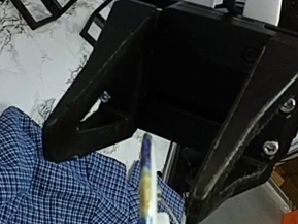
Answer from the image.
> Tell which is farther away: the brooch located at column 145, row 199 or point column 133, row 97.
Farther: point column 133, row 97
> Tell which is farther away: point column 58, row 8 or point column 101, row 21.
Farther: point column 101, row 21
> Tell which is farther away: point column 84, row 114 or point column 15, row 86.
Farther: point column 15, row 86
> Tell which is farther away: point column 145, row 185 or point column 142, row 81.
Farther: point column 142, row 81
